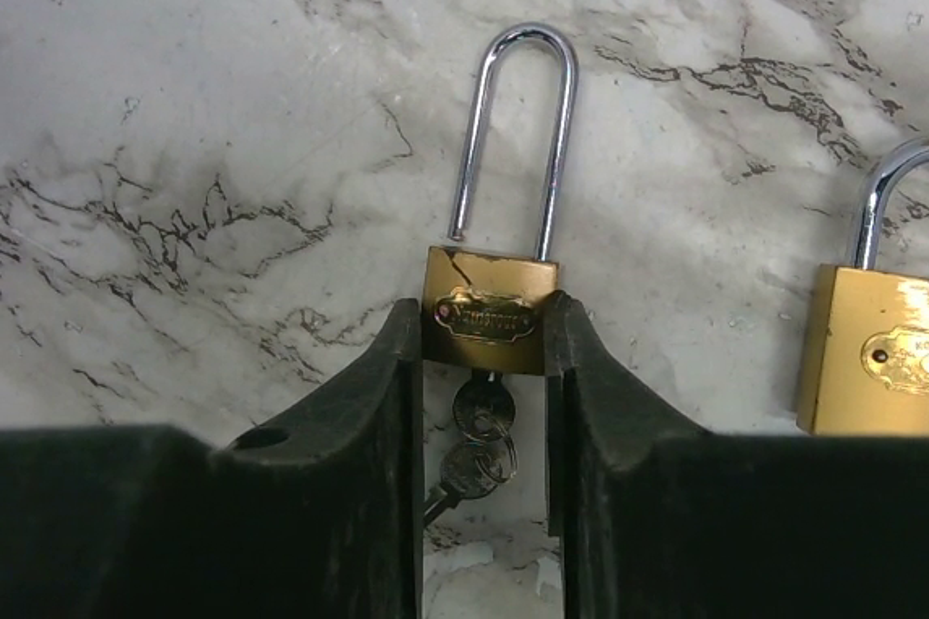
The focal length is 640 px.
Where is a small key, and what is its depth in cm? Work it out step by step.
Position in the image: (483, 404)
Opposite edges: (483, 373), (483, 441)
Size in pixels = 441 − 373 = 68 px
Real size ≈ 1.7 cm
Distance = focal length × real size / size in pixels = 640 × 1.7 / 68 = 16.0 cm
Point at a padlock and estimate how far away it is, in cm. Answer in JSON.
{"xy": [910, 355], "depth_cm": 13.9}
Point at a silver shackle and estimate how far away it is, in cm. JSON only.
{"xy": [542, 34], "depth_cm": 15.2}
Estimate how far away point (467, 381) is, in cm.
15.4
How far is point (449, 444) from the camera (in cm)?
15.5
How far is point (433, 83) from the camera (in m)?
0.153
